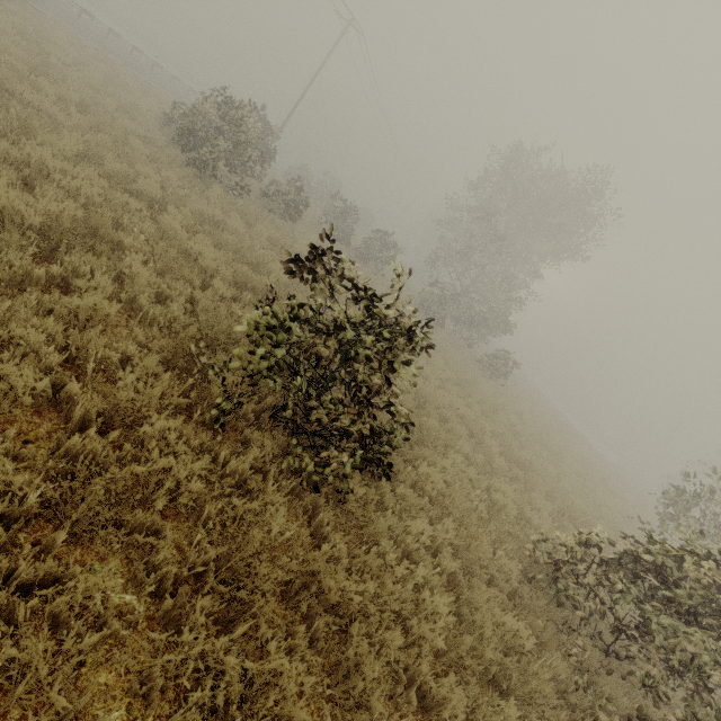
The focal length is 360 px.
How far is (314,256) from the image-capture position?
3906 mm

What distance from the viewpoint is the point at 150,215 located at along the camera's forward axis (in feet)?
27.9

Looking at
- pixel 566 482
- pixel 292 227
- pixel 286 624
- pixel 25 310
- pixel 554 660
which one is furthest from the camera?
pixel 292 227

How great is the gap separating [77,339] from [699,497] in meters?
14.9

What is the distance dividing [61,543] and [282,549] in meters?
2.07

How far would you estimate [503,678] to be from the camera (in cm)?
450

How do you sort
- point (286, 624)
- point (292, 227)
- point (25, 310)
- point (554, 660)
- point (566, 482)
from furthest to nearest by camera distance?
point (292, 227), point (566, 482), point (554, 660), point (25, 310), point (286, 624)

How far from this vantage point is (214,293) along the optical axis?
284 inches

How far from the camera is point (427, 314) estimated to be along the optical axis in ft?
80.9

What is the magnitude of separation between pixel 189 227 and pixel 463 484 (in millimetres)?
8793

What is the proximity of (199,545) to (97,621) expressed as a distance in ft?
2.76

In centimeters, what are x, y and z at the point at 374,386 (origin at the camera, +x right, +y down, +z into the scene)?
(16, 30, 404)

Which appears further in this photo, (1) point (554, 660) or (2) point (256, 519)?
(1) point (554, 660)

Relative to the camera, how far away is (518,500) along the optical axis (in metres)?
9.10

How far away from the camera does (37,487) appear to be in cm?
273

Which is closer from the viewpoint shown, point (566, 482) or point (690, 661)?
point (690, 661)

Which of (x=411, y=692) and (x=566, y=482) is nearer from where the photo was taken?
(x=411, y=692)

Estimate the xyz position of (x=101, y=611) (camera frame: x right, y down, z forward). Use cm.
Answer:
(-193, 187, 269)

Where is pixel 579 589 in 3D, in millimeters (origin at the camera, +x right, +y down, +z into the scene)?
(3692, 3863, 6074)

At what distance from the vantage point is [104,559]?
2943 mm

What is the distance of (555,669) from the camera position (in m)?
5.00
